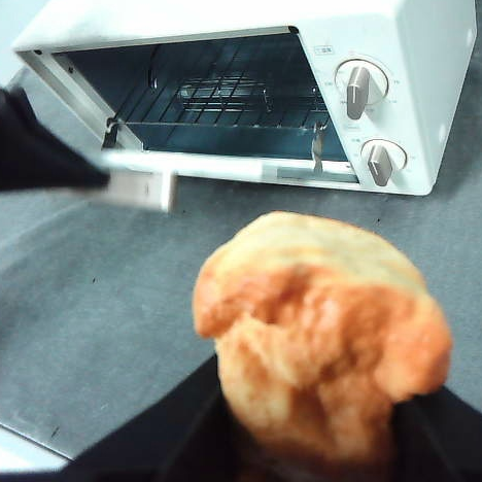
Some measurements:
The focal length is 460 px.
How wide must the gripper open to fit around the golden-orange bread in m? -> 0.045 m
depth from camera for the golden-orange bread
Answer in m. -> 0.078 m
